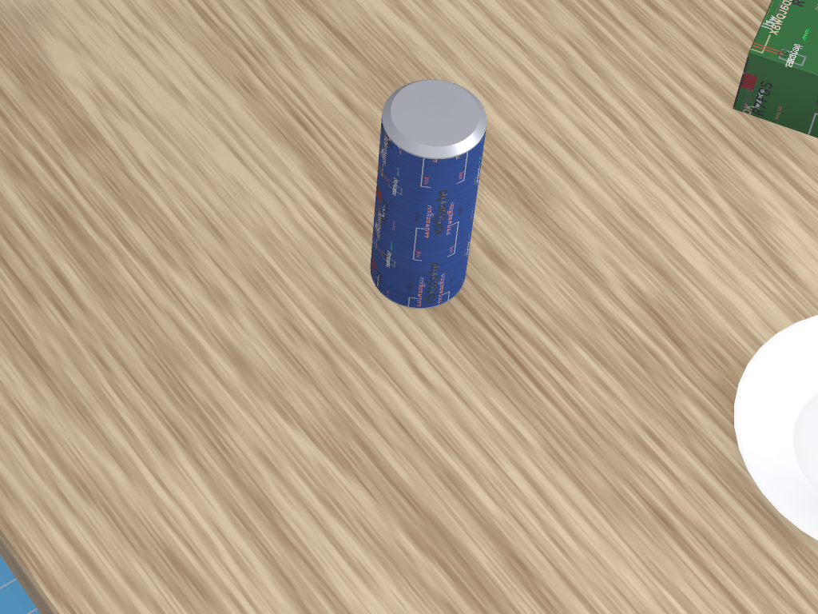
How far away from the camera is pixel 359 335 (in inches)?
42.49

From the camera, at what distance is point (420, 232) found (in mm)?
1034

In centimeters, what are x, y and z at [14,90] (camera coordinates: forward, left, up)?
(116.9, 23.2, 12.7)

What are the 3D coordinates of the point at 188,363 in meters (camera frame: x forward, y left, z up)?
(1.061, 0.118, -0.030)

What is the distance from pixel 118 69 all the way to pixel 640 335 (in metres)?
0.351

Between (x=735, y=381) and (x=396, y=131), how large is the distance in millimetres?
239

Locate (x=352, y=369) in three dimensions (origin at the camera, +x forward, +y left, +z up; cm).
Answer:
(106.5, 3.0, -3.4)

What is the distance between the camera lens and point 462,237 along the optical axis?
105.1 centimetres

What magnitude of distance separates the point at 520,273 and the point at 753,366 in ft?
0.465

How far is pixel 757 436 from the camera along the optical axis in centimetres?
103.8

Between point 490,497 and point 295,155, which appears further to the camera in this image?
point 295,155

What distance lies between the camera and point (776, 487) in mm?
1019

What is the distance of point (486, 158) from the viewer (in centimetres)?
116.0

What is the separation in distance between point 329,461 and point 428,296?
0.112 metres

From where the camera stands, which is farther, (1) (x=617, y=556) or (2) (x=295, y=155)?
(2) (x=295, y=155)

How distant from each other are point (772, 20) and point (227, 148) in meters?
0.329

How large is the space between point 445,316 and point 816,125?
26.4 cm

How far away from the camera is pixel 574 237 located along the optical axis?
1.129m

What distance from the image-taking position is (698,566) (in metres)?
1.007

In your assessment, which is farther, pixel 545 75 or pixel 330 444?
pixel 545 75

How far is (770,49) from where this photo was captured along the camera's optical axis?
1157 millimetres
